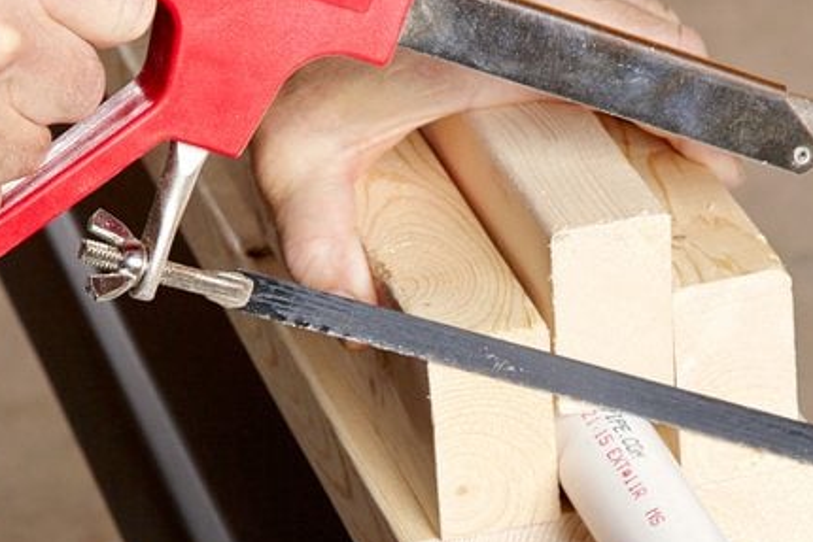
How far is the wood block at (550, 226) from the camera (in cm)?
194.7
